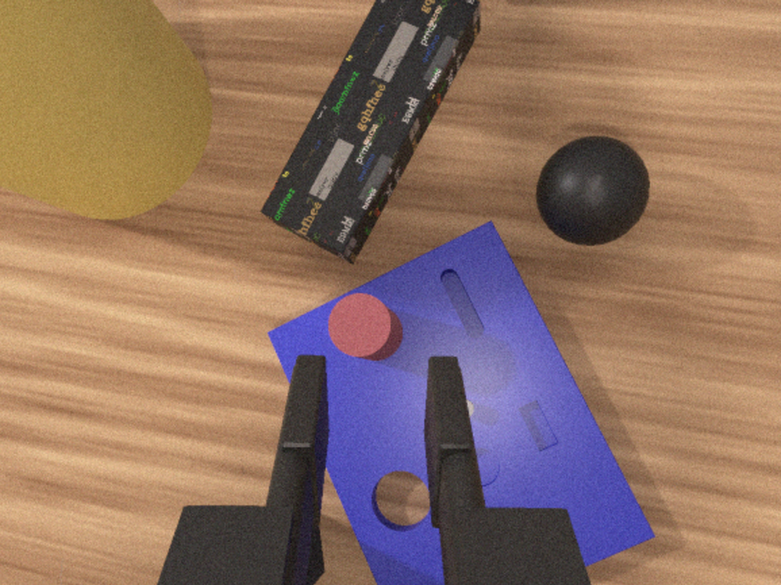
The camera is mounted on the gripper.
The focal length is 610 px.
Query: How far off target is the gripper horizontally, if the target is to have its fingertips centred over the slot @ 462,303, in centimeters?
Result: 4.0
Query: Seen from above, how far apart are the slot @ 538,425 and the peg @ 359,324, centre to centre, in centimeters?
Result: 7.7
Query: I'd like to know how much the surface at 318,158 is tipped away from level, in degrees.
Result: 0
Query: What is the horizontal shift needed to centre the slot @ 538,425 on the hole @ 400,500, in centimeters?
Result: 6.4
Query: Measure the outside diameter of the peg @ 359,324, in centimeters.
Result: 2.4
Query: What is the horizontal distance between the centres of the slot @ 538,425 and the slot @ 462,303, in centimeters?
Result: 5.9
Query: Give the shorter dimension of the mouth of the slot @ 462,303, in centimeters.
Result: 0.8
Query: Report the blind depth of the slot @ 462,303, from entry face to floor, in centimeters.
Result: 0.9
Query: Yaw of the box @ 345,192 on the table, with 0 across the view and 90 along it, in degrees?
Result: 61
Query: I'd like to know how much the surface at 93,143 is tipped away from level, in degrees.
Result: 88
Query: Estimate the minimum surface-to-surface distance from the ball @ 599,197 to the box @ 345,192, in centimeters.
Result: 5.7
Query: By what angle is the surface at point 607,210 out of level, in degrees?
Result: 37
